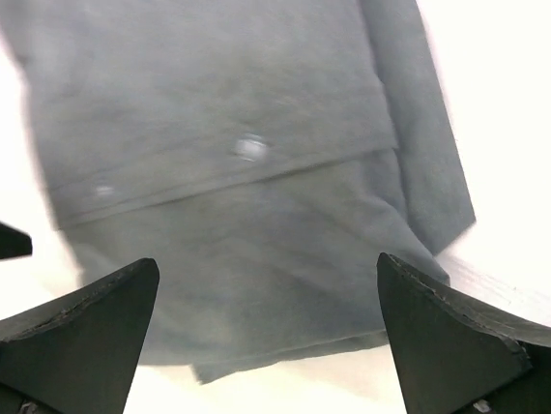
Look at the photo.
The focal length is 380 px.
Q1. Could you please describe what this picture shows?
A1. A folded dark grey piece of fabric, possibly a garment, lies on a pale surface, with dark gripper fingers visible at the lower left and lower right.

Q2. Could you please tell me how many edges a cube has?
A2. Twelve edges.

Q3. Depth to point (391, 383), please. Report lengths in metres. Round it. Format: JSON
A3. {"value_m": 0.21}

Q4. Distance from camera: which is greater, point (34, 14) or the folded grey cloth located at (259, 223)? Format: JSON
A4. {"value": "point (34, 14)"}

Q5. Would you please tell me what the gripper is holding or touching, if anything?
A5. The gripper doesn't appear to be holding anything, as its fingers are wide apart, though it's hard to tell whether they are touching the fabric.

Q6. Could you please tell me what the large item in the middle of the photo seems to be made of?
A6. It seems to be made of soft fabric.

